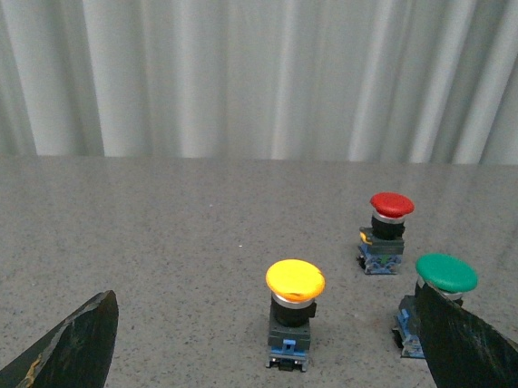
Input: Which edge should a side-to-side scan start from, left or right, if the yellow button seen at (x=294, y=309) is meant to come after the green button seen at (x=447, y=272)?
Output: right
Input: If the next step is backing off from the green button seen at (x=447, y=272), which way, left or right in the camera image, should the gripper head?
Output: left
